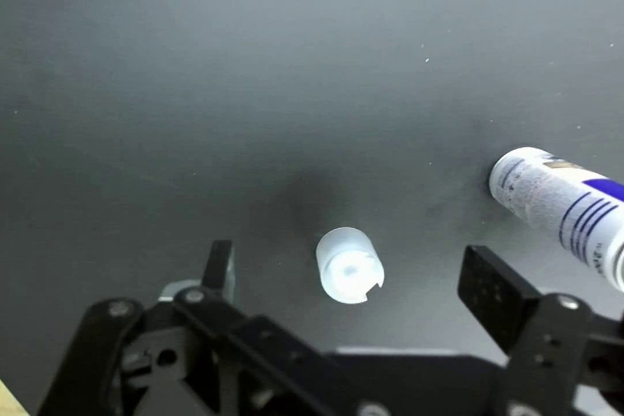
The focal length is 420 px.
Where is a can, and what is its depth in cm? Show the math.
Pixel: (561, 201)
Opposite edges: (559, 241), (605, 177)
Span in the image = √((605 - 559)² + (241 - 177)²) = 79 px
Actual span ≈ 5.7 cm
Depth = focal length · actual span / span in the image = 420 · 5.7 / 79 = 30.3 cm
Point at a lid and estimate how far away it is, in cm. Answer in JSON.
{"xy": [349, 263], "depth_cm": 39.7}
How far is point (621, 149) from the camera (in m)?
0.405
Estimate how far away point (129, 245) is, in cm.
44.8
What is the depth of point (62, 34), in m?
0.370
